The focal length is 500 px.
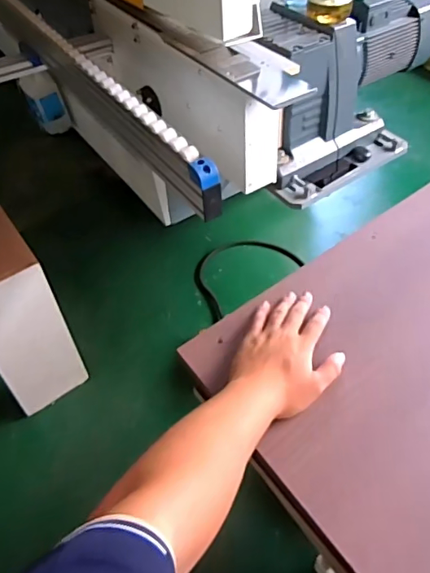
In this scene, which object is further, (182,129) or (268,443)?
(182,129)

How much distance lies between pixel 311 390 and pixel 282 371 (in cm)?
3.6

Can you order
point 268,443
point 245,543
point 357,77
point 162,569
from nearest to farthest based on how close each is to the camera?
point 162,569
point 268,443
point 245,543
point 357,77

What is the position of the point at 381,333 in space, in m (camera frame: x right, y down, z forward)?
(0.207, 0.055, 0.625)

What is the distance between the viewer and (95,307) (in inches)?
66.92

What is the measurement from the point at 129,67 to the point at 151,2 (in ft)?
0.907

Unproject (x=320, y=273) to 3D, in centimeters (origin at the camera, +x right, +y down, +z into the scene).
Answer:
(14.6, -2.1, 68.7)

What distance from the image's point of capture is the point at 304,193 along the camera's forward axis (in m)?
1.305

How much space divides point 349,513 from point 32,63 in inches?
56.45

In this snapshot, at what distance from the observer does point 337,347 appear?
2.000ft

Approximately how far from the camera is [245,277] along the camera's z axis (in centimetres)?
189.4

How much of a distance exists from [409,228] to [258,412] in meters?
0.398

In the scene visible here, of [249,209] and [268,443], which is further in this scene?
[249,209]

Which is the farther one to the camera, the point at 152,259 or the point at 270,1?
the point at 152,259

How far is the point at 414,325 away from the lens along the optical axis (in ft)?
2.089

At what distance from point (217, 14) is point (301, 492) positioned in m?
0.923

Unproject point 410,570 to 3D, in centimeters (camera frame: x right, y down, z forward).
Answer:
(17.4, 24.7, 48.0)

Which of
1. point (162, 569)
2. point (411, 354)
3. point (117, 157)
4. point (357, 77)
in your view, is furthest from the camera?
point (117, 157)

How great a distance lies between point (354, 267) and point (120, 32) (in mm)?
1140

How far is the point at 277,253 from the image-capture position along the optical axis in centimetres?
200.6

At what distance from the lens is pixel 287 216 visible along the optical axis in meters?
1.975

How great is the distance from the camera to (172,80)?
4.243ft

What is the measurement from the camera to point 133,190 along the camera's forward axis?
1.980 metres
